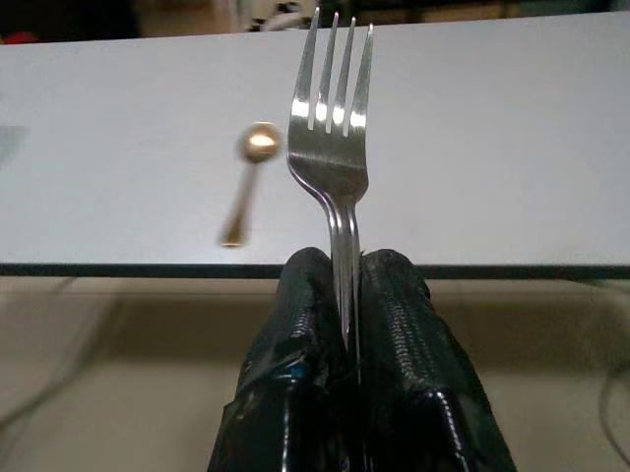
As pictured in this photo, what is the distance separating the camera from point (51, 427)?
0.880m

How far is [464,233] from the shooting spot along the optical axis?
1.012 feet

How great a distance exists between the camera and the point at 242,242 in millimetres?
315

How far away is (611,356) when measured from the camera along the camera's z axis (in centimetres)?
90.9

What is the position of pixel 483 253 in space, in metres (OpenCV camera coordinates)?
(0.123, 0.015, 0.291)

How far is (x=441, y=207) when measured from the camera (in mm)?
332

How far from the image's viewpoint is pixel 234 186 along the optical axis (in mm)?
373

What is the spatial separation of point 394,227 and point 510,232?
0.288 ft

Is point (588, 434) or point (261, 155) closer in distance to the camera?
point (261, 155)

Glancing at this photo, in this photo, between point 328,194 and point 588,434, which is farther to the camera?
point 588,434

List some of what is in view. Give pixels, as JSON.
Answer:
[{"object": "silver fork", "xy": [335, 137]}]

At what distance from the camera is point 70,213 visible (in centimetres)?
36.1

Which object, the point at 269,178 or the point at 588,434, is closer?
the point at 269,178

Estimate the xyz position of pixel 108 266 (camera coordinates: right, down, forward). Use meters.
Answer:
(-0.160, 0.026, 0.311)

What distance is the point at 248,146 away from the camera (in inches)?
16.64

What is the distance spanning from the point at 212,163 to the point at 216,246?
12.6 centimetres

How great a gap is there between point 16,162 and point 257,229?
31.3 centimetres

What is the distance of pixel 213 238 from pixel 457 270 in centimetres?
18.8
